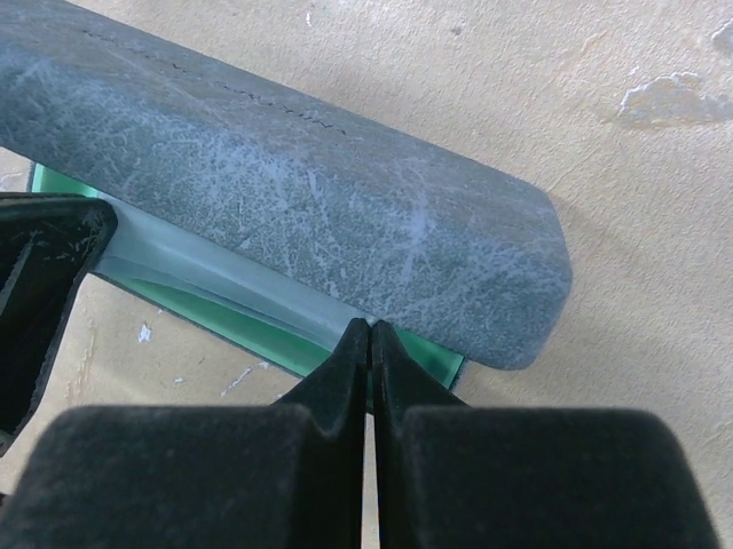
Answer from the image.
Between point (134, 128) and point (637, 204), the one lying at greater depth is point (637, 204).
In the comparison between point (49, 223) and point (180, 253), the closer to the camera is point (49, 223).
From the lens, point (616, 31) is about 5 inches away.
